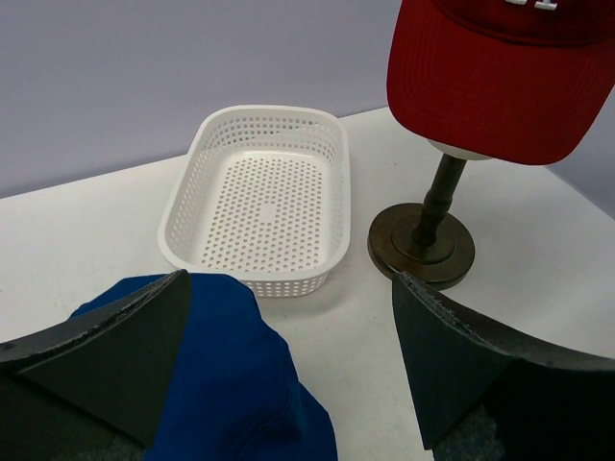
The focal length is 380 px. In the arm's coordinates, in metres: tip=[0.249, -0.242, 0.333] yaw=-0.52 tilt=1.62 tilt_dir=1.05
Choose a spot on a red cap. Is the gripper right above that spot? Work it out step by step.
Red cap: at (501, 79)
Where the gripper would land: (290, 381)
Gap right in the picture ≈ 0.142 m
Gap up in the picture ≈ 0.176 m
Picture right, in the arm's axes = (cos(yaw), sin(yaw)) = (cos(-0.52), sin(-0.52)) = (0.868, -0.497)
Picture up, in the arm's axes = (-sin(yaw), cos(yaw)) = (0.497, 0.868)
Move = gap right · picture right + gap up · picture up = 0.142 · (0.868, -0.497) + 0.176 · (0.497, 0.868) = (0.211, 0.082) m
New position = tip + move = (0.249, -0.242) + (0.211, 0.082) = (0.460, -0.160) m
Distance to move = √(0.211² + 0.082²) = 0.226 m
Lined up (within 0.02 m)? 0.226 ≥ 0.02, so no
